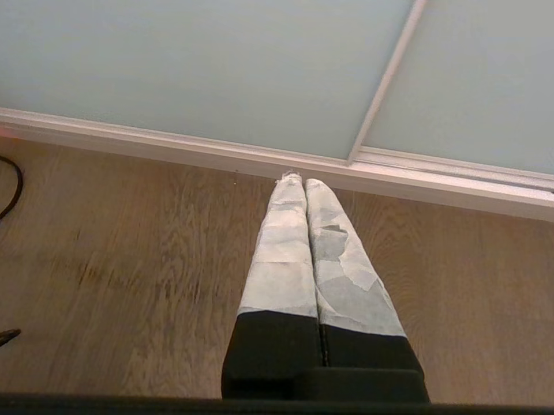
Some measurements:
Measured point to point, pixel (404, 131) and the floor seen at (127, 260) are 560 millimeters apart.
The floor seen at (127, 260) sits 711 millimeters from the camera.
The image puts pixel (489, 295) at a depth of 739 millimeters.
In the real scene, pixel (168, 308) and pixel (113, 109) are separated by 395 millimeters, point to point.
